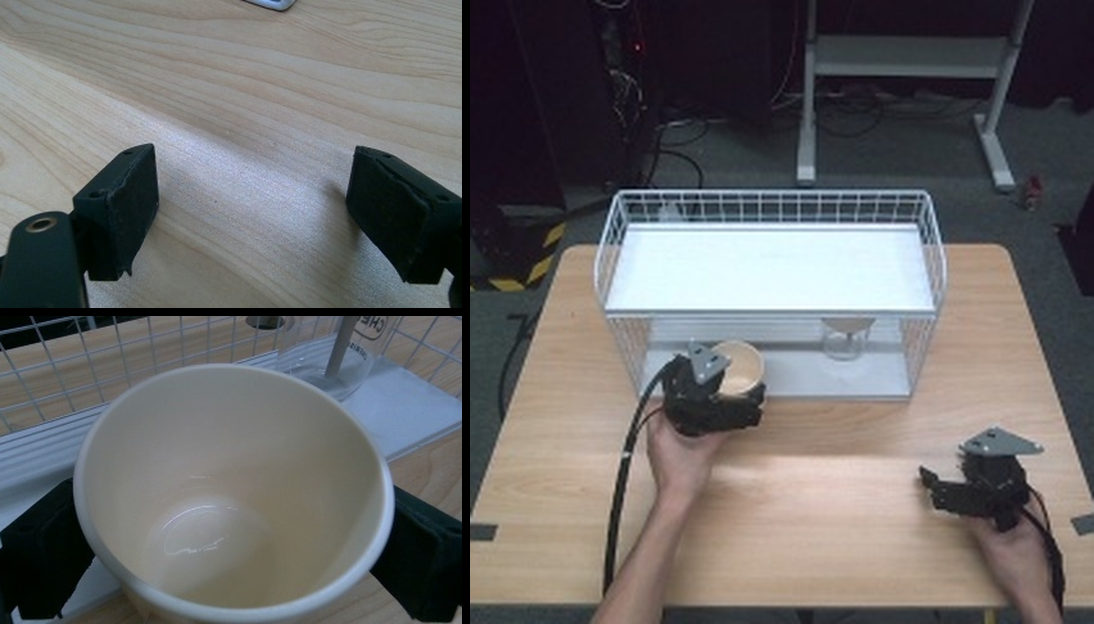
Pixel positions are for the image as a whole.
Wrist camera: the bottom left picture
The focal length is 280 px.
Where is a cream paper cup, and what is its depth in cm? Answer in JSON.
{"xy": [229, 489], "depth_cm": 14.1}
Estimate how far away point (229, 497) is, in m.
0.144
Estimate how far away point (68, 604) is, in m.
0.143
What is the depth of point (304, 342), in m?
0.197
